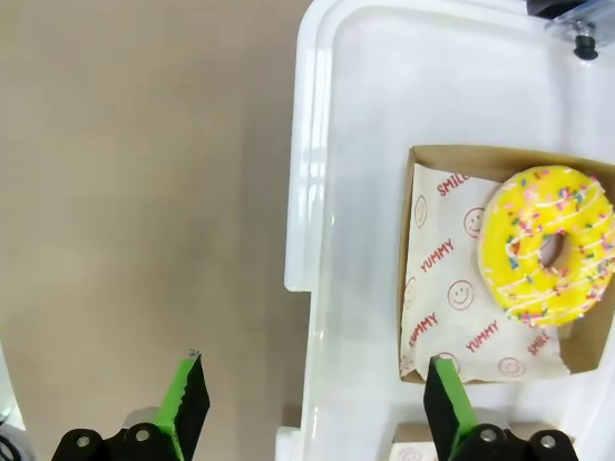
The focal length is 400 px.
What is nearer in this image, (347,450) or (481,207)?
(481,207)

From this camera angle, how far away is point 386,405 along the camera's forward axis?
0.822 feet

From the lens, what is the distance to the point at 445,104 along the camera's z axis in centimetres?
21.2

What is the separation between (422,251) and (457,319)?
4.8 centimetres

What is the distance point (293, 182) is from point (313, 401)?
5.64 inches

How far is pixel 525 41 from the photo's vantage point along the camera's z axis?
7.72 inches

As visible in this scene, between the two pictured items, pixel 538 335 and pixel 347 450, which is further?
pixel 347 450

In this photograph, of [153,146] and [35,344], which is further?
[35,344]

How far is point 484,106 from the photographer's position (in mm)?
210

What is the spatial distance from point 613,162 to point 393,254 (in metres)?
0.16

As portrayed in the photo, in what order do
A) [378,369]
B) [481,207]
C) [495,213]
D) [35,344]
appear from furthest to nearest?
1. [35,344]
2. [378,369]
3. [481,207]
4. [495,213]

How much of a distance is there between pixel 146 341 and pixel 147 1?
0.24 meters

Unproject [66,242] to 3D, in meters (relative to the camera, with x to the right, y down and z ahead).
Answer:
(-0.176, 0.007, 0.259)

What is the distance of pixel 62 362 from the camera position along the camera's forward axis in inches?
11.03

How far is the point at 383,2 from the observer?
0.19 m

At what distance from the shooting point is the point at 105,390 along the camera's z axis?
0.920ft

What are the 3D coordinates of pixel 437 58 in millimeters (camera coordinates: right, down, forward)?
(74, -98, 207)

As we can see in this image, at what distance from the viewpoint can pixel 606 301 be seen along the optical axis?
0.660ft

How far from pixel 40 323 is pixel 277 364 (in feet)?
0.66

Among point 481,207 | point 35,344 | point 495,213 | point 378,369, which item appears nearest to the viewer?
point 495,213

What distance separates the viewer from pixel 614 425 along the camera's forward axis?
0.24 m

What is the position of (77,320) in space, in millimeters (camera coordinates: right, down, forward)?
(-177, 67, 270)

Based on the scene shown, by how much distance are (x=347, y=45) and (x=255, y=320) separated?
0.18m
